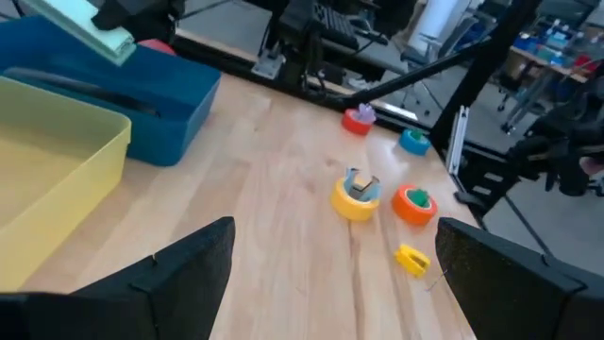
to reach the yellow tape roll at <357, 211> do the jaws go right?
Yes

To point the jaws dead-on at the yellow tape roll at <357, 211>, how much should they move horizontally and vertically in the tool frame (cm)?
You'd move 5.6 centimeters right and 12.3 centimeters down.

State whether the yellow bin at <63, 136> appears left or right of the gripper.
Left, judging by the image.

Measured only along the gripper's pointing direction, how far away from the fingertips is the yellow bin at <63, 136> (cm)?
Around 21.2 centimeters to go.

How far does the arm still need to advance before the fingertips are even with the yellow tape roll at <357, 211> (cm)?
25.4 centimeters forward.

